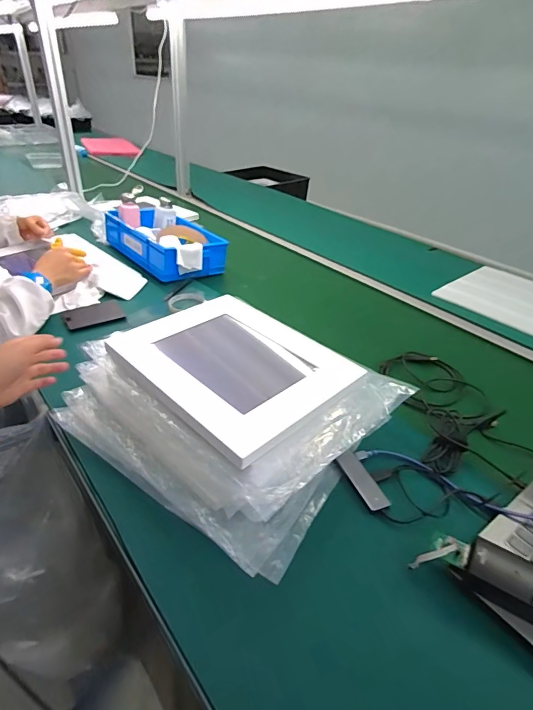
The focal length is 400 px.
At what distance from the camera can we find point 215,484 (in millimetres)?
479

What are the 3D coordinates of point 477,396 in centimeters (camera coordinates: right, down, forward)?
(37.1, 7.5, 74.1)

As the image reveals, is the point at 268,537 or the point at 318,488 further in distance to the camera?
the point at 318,488

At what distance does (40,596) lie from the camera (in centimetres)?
85.2

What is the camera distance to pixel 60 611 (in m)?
0.895

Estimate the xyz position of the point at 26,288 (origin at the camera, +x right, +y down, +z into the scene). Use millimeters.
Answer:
(-478, -132, 773)

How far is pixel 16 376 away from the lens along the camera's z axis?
1.495 ft

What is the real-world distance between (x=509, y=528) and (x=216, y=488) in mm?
356

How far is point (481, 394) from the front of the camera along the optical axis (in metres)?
0.742

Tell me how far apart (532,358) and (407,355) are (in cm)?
25.9

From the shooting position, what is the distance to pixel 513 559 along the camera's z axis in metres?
0.442

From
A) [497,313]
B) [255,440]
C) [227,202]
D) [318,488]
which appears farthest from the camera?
[227,202]

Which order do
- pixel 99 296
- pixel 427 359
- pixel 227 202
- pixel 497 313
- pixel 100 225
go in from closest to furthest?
1. pixel 427 359
2. pixel 99 296
3. pixel 497 313
4. pixel 100 225
5. pixel 227 202

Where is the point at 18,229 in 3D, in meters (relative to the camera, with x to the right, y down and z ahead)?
(-0.677, -0.341, 1.061)

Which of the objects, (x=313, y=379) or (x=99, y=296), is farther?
(x=99, y=296)

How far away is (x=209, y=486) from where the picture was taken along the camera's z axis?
1.583 ft

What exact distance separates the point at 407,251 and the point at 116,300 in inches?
37.39

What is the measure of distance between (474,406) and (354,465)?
0.292m

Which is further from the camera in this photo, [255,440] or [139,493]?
[139,493]

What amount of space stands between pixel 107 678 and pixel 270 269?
96.0 centimetres

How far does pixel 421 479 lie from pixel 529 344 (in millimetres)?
519

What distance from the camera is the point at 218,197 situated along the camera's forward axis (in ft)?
6.259

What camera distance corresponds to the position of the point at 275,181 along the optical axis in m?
2.445
